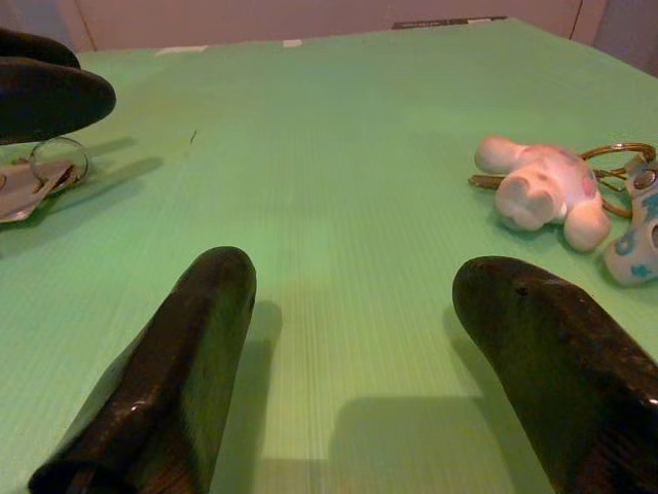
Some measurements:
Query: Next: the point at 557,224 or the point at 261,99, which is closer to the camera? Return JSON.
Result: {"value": "point at 557,224"}
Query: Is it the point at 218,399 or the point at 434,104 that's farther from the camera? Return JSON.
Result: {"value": "point at 434,104"}
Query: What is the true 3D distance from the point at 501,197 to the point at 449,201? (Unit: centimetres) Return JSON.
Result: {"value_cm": 2.5}
